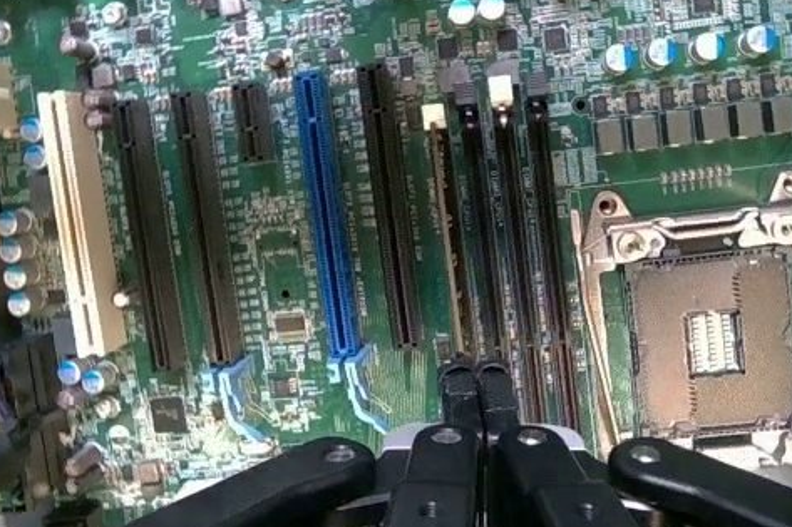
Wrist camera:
### For the empty processor socket, is its width over 0.03 meters? (yes/no)
yes

### depth from camera for the ram
Answer in metres.
Approximately 0.207 meters.

